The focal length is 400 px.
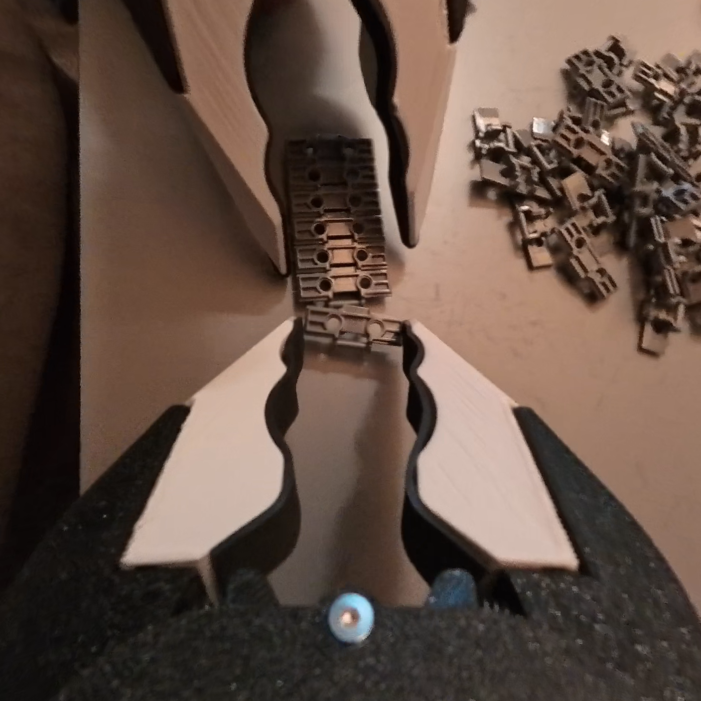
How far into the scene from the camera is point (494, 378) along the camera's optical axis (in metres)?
0.17

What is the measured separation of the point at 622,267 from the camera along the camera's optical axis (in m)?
0.19

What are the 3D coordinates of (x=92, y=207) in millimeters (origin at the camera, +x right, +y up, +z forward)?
(-103, 57, 166)

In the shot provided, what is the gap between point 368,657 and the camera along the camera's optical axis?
0.160 ft

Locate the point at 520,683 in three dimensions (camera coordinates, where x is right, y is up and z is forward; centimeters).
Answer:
(2.0, -3.8, 4.5)

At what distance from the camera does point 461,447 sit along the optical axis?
0.08 metres

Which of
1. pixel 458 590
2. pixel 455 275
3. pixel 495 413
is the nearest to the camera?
pixel 458 590

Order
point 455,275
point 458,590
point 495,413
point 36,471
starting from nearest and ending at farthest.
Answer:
1. point 458,590
2. point 495,413
3. point 36,471
4. point 455,275

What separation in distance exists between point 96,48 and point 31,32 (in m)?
0.02

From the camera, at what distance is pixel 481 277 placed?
178mm

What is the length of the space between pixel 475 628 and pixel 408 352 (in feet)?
0.28

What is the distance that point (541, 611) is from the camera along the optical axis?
0.06 m

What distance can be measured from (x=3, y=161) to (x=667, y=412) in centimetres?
27.5

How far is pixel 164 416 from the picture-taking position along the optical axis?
0.09 metres

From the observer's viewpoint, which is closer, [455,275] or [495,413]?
[495,413]

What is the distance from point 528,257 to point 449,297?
4.2 cm

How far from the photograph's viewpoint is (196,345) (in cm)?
15.9

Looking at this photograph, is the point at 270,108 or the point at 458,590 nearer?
the point at 458,590

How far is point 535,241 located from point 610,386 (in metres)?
0.07

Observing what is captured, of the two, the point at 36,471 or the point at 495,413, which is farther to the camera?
the point at 36,471

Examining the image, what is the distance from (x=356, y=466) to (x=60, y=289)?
0.13m

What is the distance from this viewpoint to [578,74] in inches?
7.70

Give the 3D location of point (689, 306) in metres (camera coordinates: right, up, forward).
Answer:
(0.161, 0.021, 0.185)
